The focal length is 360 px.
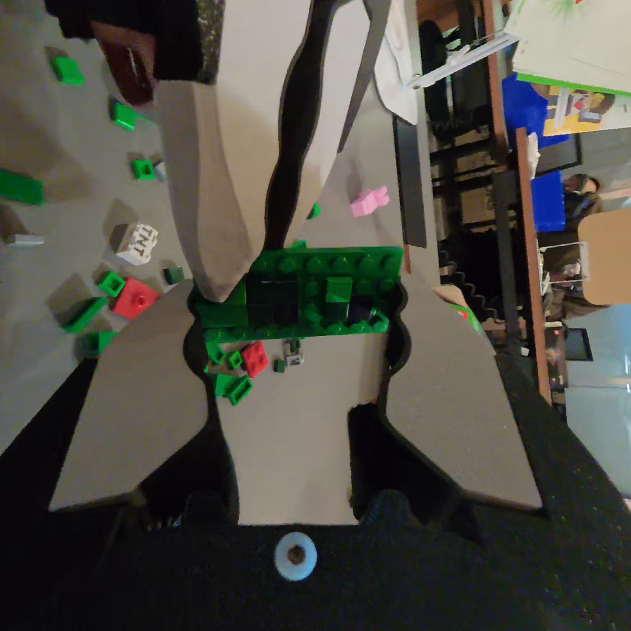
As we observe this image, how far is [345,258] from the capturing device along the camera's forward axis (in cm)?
11.0

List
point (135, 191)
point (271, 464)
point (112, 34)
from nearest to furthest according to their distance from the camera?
1. point (112, 34)
2. point (135, 191)
3. point (271, 464)

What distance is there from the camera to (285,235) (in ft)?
0.355

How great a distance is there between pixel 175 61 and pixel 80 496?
0.079 metres

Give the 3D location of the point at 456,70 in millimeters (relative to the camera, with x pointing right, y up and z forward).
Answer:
(173, 305, 446)

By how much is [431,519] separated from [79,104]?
0.590 feet

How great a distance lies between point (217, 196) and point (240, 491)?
17.5cm

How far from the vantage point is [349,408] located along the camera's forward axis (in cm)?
31.7

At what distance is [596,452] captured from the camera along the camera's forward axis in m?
3.340

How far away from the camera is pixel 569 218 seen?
154.2 cm

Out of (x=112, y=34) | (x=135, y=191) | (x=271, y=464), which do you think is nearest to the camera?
(x=112, y=34)

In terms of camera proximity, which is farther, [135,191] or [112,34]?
[135,191]

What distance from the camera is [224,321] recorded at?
115mm

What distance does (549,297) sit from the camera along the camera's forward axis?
171.8 centimetres

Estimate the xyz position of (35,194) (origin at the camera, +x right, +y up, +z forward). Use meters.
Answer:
(-0.097, 0.042, 0.120)

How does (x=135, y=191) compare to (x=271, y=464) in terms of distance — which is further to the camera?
(x=271, y=464)

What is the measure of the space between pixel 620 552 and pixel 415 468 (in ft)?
0.098

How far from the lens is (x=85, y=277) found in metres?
0.137

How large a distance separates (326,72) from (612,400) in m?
4.124

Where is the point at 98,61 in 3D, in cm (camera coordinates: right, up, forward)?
(-9.1, 10.6, 14.4)

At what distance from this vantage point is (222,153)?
0.075m
